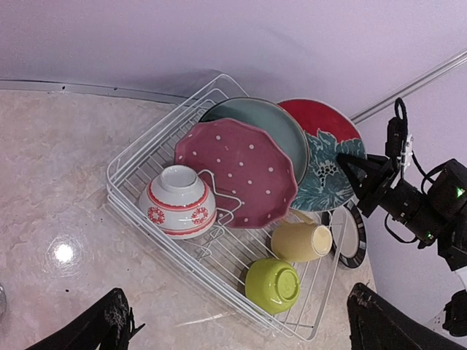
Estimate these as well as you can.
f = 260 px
1. Does the pale yellow cup at column 297, row 242 lie more than 9.3 inches away from the gripper's fingertips in a direct line?
Options: No | Yes
Yes
2. Which is farther from the robot gripper's fingertips: the pink-dotted plate at column 252, row 169, or the lime green bowl at column 271, row 282?
Options: the lime green bowl | the pink-dotted plate
the lime green bowl
